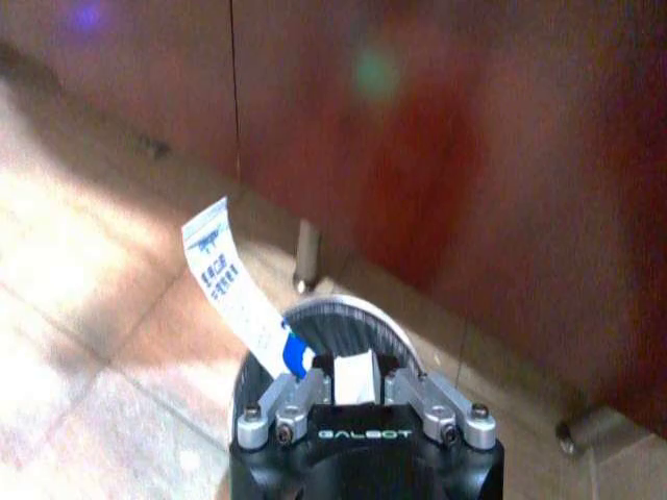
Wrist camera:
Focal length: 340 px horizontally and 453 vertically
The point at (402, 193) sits 0.499 meters from the camera.
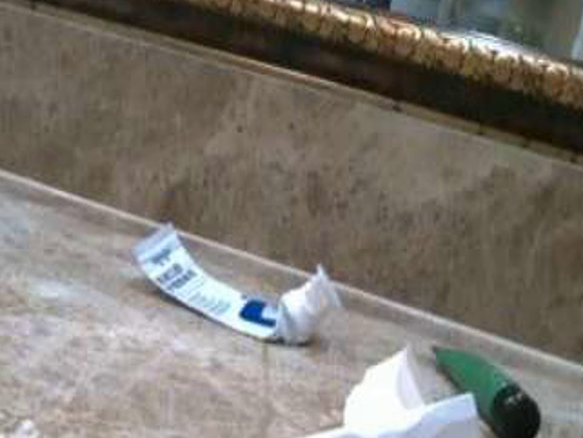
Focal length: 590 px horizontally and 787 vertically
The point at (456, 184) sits 0.509 meters from the camera.
